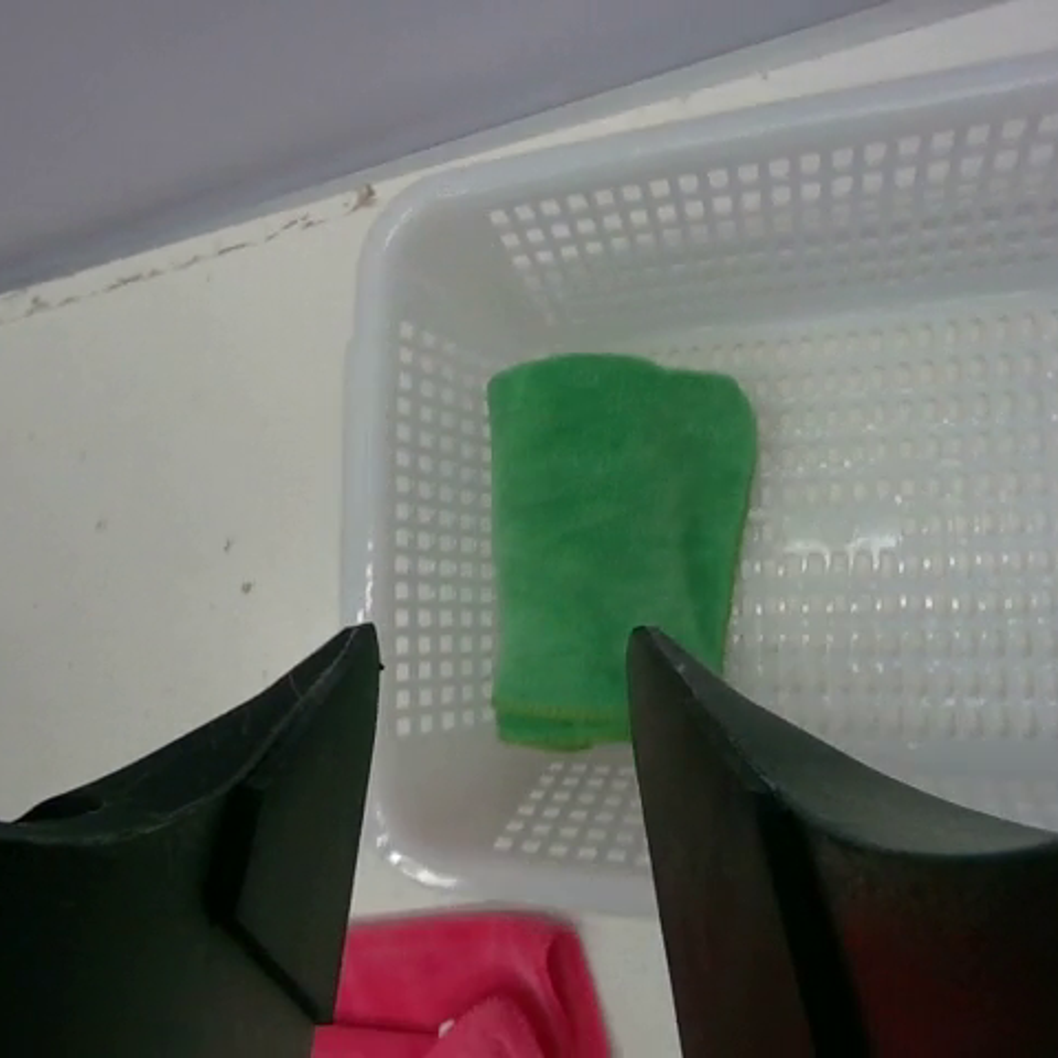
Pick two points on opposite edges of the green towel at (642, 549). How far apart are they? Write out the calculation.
Actual size ≈ 10.2 cm
Edges: (495, 553), (740, 548)
Size in the image = √((740 − 495)² + (553 − 548)²) = 245 px
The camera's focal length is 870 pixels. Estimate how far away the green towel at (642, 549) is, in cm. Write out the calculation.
Depth = focal length × actual size ÷ size in the image = 870 × 10.2 ÷ 245 = 36.2 cm
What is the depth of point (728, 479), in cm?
35.2
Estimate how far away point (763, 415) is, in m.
0.380
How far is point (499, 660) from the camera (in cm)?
34.6
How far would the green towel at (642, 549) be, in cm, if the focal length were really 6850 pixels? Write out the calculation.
Depth = focal length × actual size ÷ size in the image = 6850 × 10.2 ÷ 245 = 285.2 cm
